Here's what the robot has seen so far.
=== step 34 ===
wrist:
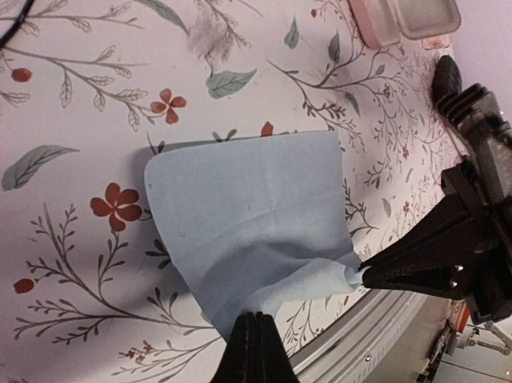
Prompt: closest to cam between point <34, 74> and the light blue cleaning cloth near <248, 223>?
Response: Point <34, 74>

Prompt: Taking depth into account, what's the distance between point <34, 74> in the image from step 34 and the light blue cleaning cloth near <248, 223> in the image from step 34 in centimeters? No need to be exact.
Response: 12 centimetres

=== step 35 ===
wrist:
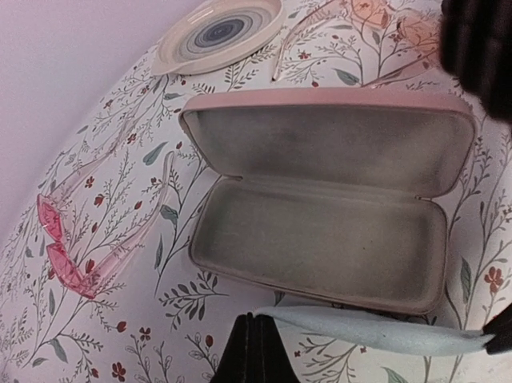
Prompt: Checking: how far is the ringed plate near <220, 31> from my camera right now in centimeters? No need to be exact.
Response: 33 centimetres

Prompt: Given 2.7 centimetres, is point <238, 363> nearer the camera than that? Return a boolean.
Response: False

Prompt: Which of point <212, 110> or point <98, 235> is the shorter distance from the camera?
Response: Point <212, 110>

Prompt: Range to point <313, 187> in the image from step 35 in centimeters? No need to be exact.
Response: 18 centimetres

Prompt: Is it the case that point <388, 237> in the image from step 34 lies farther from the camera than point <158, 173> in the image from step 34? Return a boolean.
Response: True

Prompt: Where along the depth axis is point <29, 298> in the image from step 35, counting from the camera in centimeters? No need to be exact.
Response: 24 centimetres

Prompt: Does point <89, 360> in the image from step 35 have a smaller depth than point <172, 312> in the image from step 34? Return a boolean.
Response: False

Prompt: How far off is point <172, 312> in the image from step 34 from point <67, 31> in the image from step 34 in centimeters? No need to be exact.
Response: 13 centimetres

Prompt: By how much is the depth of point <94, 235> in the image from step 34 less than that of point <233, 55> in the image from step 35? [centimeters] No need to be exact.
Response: 18 centimetres

